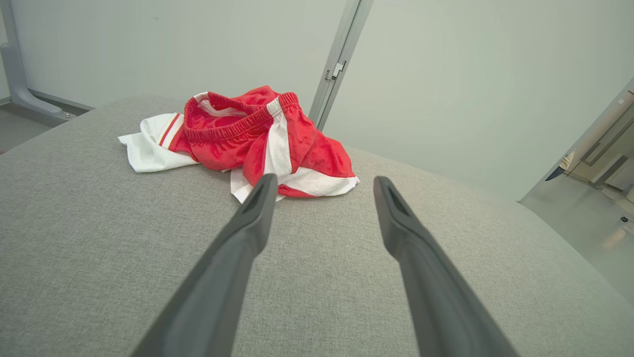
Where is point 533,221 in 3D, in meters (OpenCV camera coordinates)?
(0.525, 0.125, 0.563)

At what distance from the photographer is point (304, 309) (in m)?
0.22

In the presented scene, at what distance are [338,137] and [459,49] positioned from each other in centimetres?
44.8

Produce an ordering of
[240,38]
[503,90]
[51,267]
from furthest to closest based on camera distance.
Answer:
1. [503,90]
2. [240,38]
3. [51,267]

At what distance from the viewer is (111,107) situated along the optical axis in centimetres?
38.5

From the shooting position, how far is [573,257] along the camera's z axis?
1.586ft

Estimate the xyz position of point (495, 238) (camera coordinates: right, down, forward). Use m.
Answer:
(0.318, 0.121, 0.419)

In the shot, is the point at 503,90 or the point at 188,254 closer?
the point at 188,254

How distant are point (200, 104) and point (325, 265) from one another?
273 mm

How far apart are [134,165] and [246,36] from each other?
54.7 cm

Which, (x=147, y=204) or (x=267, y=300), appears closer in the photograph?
(x=267, y=300)

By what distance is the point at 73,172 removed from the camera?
0.811 feet

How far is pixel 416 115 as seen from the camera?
80.3 centimetres

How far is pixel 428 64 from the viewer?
2.359 feet

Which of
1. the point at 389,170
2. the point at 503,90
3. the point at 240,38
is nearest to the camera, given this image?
the point at 389,170

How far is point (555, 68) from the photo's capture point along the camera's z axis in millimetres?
720

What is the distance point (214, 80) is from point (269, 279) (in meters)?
0.68

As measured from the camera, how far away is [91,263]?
0.613 ft

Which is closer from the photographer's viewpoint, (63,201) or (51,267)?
(51,267)

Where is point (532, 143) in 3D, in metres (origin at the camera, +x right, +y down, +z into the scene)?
(0.794, -0.098, 0.856)

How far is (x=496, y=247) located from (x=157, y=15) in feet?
3.11

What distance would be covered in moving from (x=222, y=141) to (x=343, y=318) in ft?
0.78

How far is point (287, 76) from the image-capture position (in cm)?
73.0
